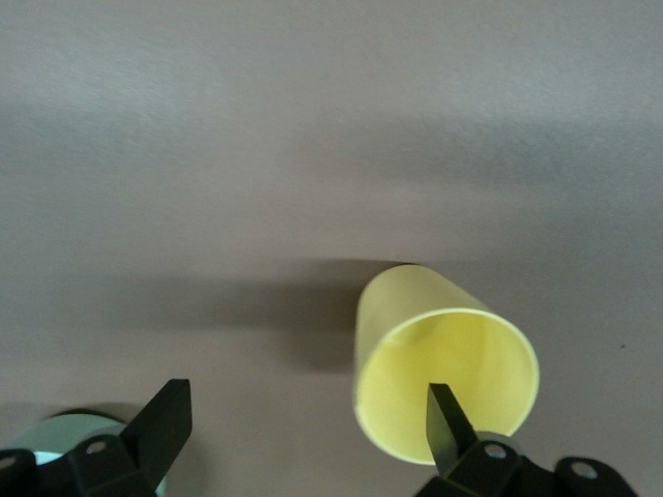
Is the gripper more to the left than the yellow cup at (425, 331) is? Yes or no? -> Yes.
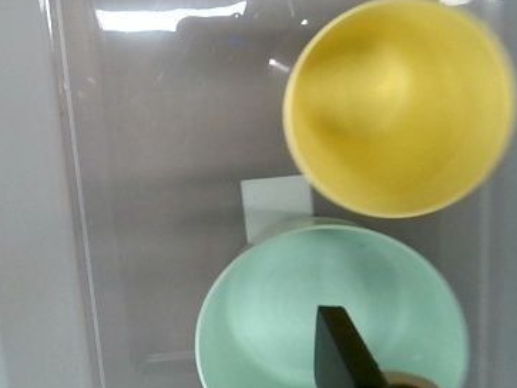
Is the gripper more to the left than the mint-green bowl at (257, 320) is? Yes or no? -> Yes.
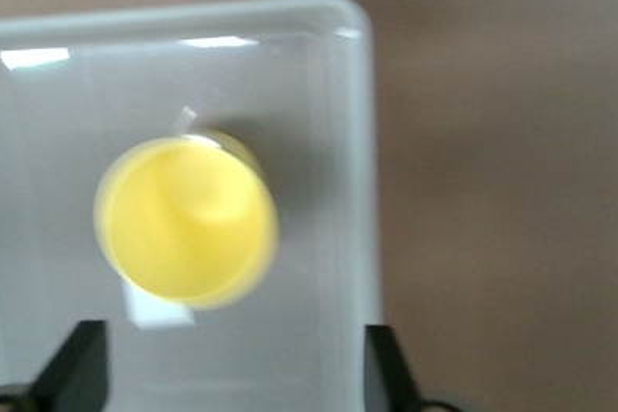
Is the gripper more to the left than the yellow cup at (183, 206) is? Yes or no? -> No.
